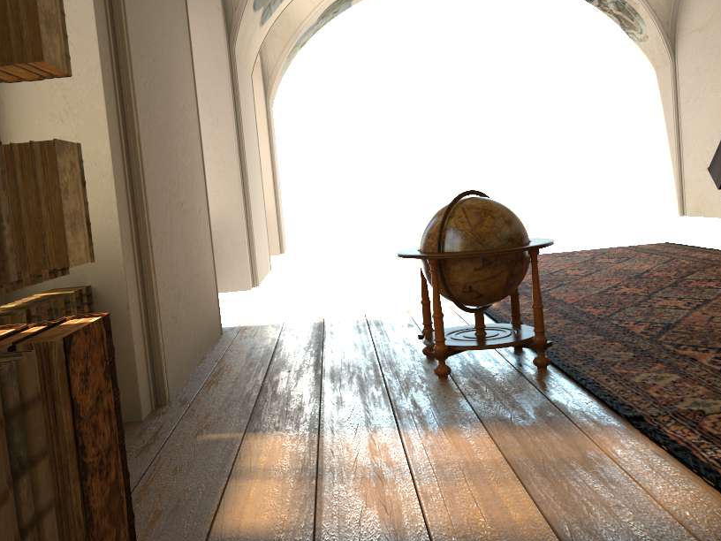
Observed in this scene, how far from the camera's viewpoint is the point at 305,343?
26.8 ft

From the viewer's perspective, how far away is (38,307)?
4554 mm

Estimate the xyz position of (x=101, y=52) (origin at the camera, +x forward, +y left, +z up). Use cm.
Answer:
(546, 184, 155)

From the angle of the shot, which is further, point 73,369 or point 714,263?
point 714,263

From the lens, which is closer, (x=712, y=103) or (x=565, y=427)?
(x=565, y=427)

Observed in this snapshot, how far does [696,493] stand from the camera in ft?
12.0

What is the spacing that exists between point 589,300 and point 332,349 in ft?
10.8

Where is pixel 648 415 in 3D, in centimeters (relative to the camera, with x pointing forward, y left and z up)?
(475, -170, -86)

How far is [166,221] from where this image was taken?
6.72 m

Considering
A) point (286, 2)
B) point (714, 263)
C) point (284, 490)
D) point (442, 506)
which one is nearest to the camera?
point (442, 506)

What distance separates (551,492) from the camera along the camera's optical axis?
3812 millimetres

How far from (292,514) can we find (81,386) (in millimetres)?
2400

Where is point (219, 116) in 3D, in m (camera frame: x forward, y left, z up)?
(13.22, 2.40, 2.63)

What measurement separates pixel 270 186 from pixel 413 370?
49.9ft

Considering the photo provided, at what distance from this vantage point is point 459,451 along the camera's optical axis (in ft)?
14.8

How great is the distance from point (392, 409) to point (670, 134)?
19357 mm

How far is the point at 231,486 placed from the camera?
422cm

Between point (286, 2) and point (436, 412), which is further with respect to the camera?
point (286, 2)

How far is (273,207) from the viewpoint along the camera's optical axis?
21221 millimetres

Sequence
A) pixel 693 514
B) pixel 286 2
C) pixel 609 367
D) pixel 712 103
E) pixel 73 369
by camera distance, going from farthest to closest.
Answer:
pixel 712 103 → pixel 286 2 → pixel 609 367 → pixel 693 514 → pixel 73 369

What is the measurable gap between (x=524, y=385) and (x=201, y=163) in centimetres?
479

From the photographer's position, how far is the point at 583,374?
19.2 ft

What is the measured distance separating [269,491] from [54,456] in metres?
2.68
